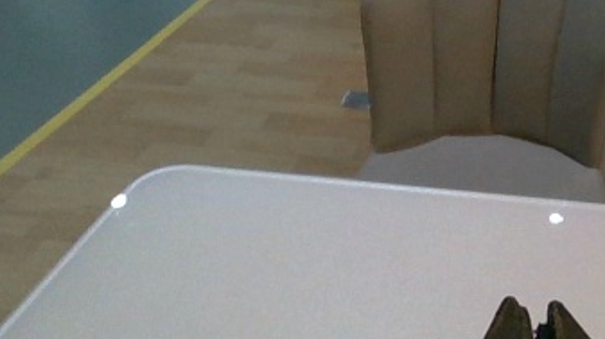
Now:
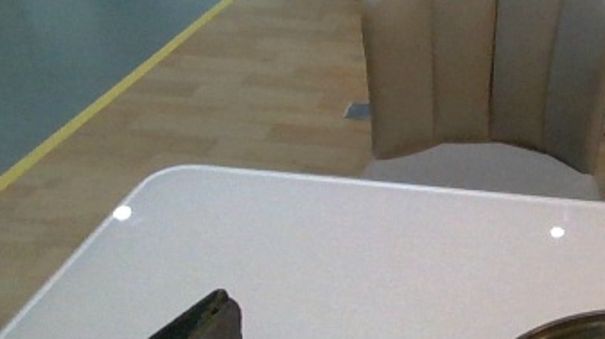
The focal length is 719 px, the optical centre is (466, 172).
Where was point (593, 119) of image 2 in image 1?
[599, 112]
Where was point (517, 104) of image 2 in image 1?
[521, 96]
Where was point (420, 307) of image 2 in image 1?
[426, 320]
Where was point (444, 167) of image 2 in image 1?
[445, 161]
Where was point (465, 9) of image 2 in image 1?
out of view
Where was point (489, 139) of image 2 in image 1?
[491, 131]
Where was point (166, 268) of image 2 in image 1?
[156, 277]
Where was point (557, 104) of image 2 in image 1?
[561, 97]
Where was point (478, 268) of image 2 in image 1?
[486, 277]
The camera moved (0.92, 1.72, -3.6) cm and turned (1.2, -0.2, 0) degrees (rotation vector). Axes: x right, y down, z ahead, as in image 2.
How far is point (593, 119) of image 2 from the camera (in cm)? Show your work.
Match in image 1: (599, 112)
Lens distortion: small
With the camera's turn undone = (599, 112) rotated by (-1.2, 0.2, 0) degrees = (601, 127)
Parallax in x = 601 - 593 = 8 px, too small to triangulate
Depth ~ 133.4 cm
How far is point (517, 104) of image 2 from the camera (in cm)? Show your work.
Match in image 1: (521, 96)
Lens distortion: small
With the camera's turn undone = (521, 96) rotated by (-1.2, 0.2, 0) degrees = (523, 111)
Parallax in y = 111 - 104 = 7 px, too small to triangulate
Depth ~ 145.3 cm
